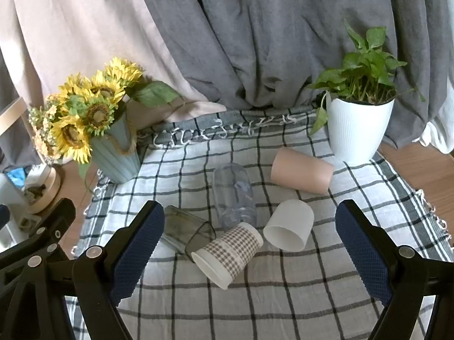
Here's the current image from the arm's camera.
Input: Suppose the tan paper cup located at <294, 169> stays put and the houndstooth paper cup located at <225, 256> is blown toward it. Would the houndstooth paper cup located at <225, 256> drift to the right in the photo?
Output: Yes.
Input: If the houndstooth paper cup located at <225, 256> were turned to face away from the tan paper cup located at <294, 169>, which way would it face in the image, left or right?
Output: Left.
